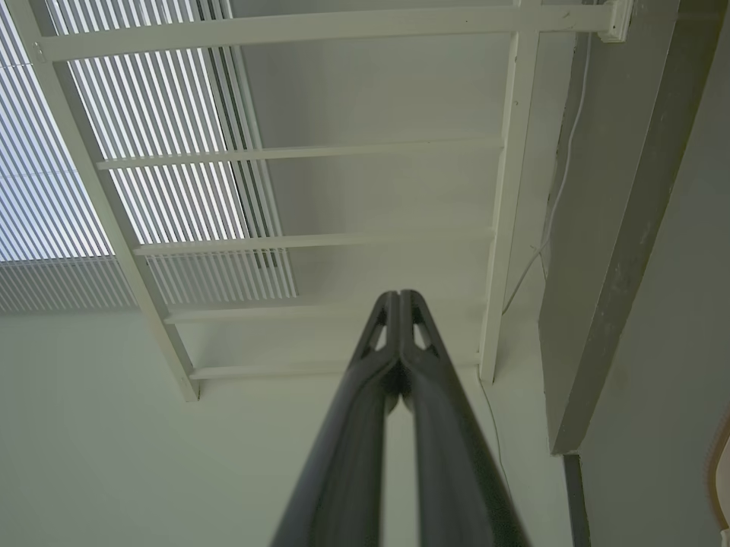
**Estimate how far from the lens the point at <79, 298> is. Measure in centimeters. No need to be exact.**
122

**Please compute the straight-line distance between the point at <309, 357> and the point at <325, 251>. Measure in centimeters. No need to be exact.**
30

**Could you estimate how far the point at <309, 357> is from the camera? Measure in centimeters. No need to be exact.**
106

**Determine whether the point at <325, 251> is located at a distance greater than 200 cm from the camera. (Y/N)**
N.

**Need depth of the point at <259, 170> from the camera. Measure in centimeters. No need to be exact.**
82

